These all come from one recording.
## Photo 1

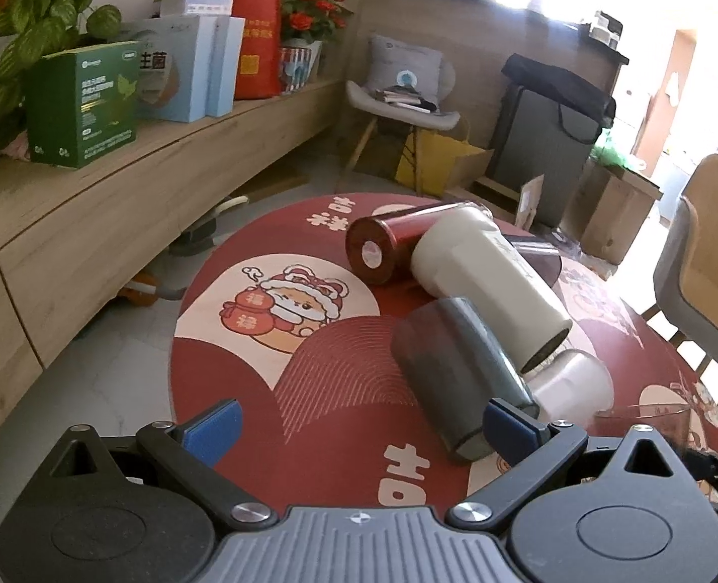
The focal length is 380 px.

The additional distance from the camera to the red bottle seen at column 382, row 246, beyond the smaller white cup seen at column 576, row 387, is 10.5 cm.
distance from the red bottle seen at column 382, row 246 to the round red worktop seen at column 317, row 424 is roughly 16.4 cm
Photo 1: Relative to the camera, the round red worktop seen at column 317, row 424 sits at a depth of 22.0 cm.
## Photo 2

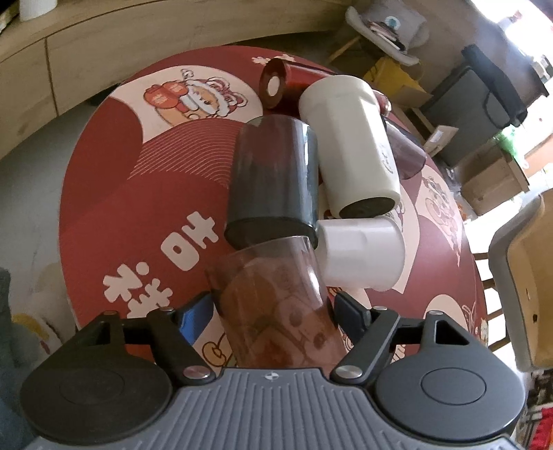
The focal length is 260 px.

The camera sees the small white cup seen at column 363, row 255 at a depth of 17.6 cm.
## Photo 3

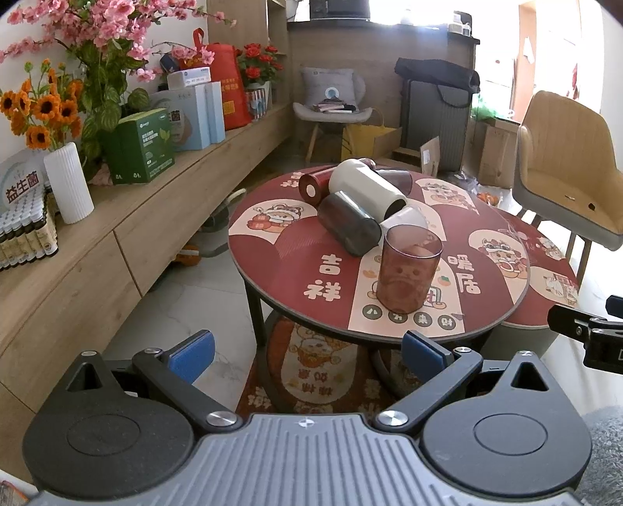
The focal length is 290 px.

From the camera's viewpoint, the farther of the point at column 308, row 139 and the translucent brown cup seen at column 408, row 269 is the point at column 308, row 139.
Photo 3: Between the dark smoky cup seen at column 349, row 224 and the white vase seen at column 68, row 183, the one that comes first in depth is the dark smoky cup.
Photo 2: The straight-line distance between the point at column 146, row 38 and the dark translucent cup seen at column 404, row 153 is 63.7 cm.
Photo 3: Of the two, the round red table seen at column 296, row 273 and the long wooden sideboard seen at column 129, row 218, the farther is the long wooden sideboard.
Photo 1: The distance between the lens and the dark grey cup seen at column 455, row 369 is 20.5 cm.
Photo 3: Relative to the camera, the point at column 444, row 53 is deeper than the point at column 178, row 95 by 62.0 cm.
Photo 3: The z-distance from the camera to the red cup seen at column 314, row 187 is 53.6 cm.
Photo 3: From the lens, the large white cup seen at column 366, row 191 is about 47.4 cm away.
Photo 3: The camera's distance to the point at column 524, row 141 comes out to 68.9 cm.
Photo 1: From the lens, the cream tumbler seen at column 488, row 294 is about 27.5 cm away.
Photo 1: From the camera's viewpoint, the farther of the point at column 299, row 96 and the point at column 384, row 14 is the point at column 384, row 14.
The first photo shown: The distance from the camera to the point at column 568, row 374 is 22.4 cm.
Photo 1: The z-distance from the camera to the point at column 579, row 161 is 144.3 cm.
